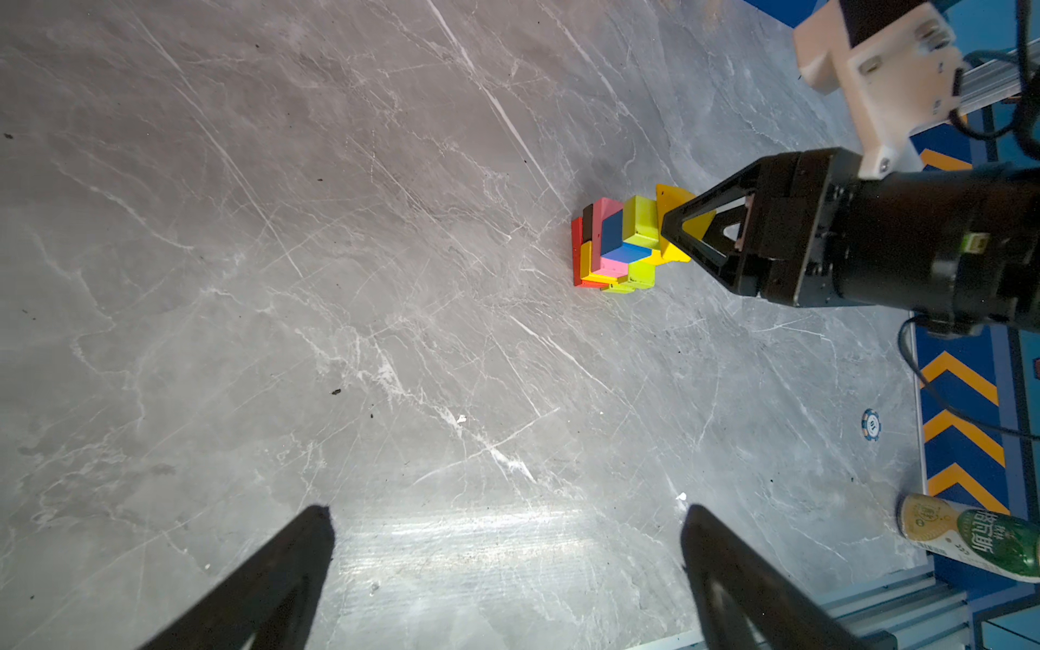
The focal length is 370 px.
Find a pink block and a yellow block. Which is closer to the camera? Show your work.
Pink block: at (604, 267), depth ~ 30.9 cm
Yellow block: at (641, 228), depth ~ 26.6 cm
Depths: 26.6 < 30.9
Closer: yellow block
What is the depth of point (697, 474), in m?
0.385
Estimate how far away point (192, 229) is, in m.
0.245
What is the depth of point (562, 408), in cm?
33.3
